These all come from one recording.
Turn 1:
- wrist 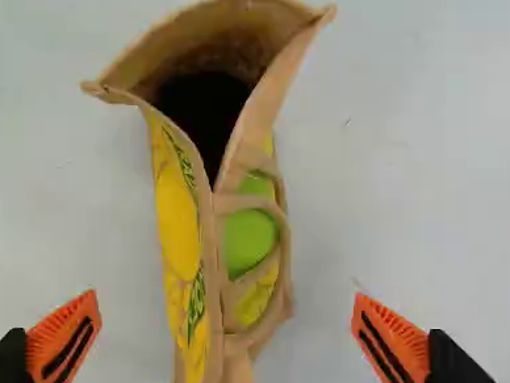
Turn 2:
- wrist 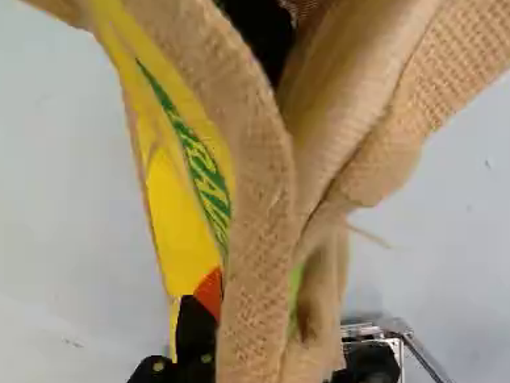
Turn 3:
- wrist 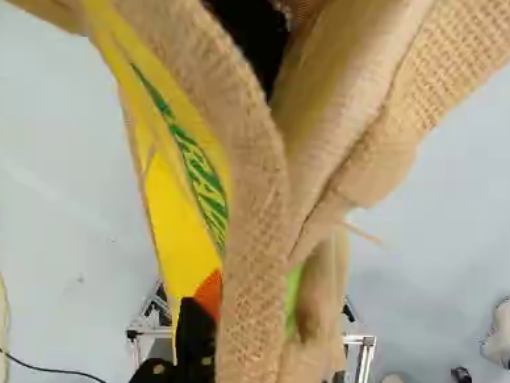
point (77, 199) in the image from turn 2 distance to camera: 690 mm.
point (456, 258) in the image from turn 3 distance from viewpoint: 1249 mm.
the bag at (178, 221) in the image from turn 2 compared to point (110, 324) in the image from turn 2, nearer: The bag at (178, 221) in the image from turn 2.
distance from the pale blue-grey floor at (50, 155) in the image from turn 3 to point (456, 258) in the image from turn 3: 1585 mm.
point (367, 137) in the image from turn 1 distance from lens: 578 mm.
